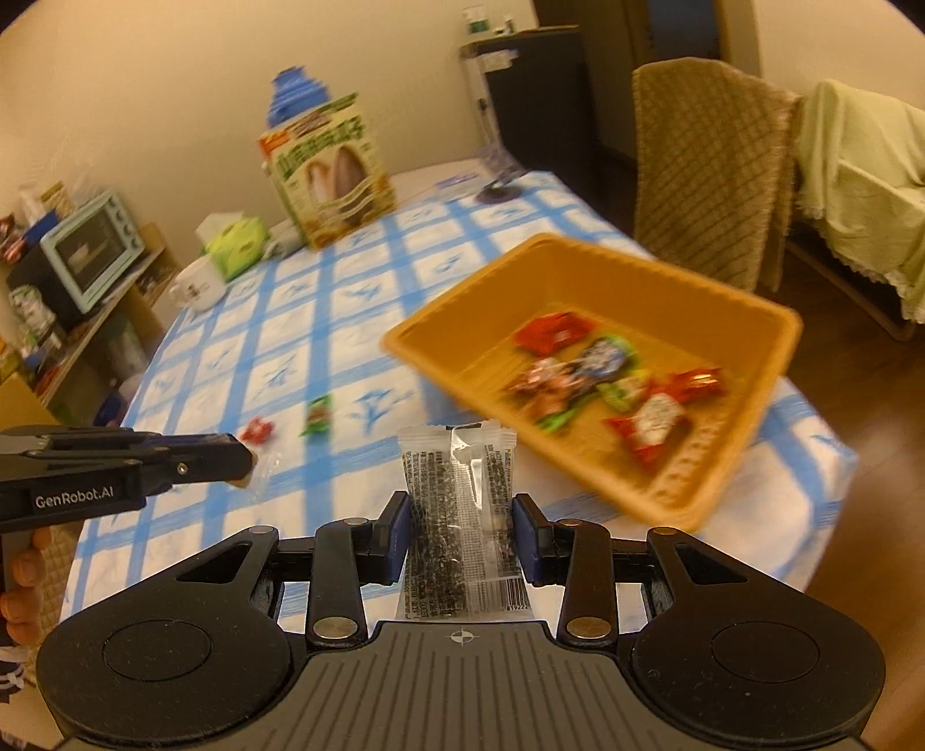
Q1. Tell me the move, in the camera's own directions (left/right, up/down, forward/back), that brings the orange tray seen at (x=682, y=319) to where the red candy seen at (x=547, y=335) is.
A1. left: 0.113m, down: 0.013m, forward: 0.038m

Q2. if the fingers only open to 0.01m, is the red candy too wide for them?
A2. yes

